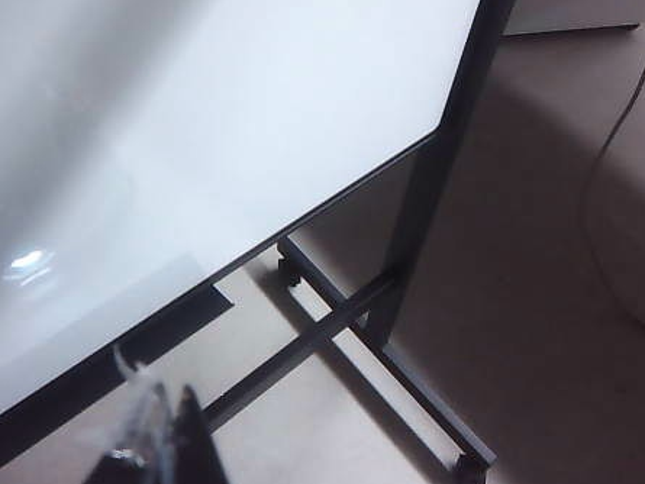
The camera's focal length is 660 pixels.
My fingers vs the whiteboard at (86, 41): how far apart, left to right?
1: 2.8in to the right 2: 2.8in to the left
2
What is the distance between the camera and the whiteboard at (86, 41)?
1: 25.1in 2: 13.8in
2
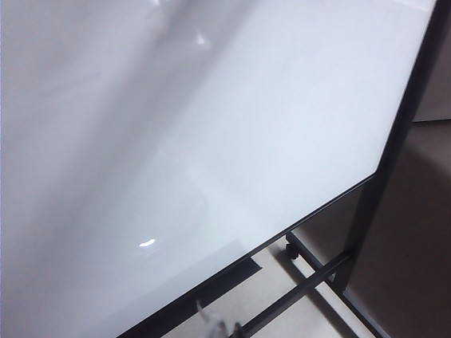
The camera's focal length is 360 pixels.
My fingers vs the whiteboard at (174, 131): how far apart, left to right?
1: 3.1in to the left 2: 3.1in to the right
1
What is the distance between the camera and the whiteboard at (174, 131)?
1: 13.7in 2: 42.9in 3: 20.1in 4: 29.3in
1
